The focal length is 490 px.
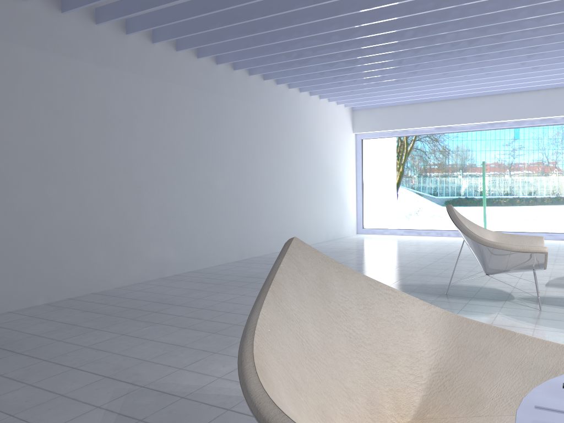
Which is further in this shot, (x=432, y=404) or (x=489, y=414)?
(x=432, y=404)

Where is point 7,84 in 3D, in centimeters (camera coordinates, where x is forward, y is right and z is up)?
(379, -213, 98)

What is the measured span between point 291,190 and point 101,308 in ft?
13.7

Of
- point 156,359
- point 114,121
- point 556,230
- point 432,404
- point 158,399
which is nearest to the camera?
point 432,404

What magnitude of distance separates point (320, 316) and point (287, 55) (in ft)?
16.3

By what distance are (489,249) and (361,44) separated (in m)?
2.83

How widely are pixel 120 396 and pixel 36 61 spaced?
9.93 ft

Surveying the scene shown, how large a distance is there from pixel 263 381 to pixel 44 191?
11.9 feet

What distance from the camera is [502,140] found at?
9845 millimetres

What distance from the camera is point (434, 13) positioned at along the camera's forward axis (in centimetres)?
462

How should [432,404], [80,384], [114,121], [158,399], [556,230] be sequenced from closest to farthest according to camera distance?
[432,404] → [158,399] → [80,384] → [114,121] → [556,230]

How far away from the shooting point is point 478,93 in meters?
8.35

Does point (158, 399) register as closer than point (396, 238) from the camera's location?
Yes

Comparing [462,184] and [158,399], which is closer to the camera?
[158,399]

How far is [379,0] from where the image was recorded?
13.7 ft

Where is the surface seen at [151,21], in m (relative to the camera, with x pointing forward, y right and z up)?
(4.59, -1.22, 1.79)

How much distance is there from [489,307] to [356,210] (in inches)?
244

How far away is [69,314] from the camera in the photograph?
3668 mm

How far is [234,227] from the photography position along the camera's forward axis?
6.30 metres

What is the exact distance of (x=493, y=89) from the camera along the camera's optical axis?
7.91 metres

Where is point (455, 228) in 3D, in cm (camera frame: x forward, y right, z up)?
(1039, 370, -37)

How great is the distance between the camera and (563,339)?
285cm

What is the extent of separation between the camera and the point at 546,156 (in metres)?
9.45
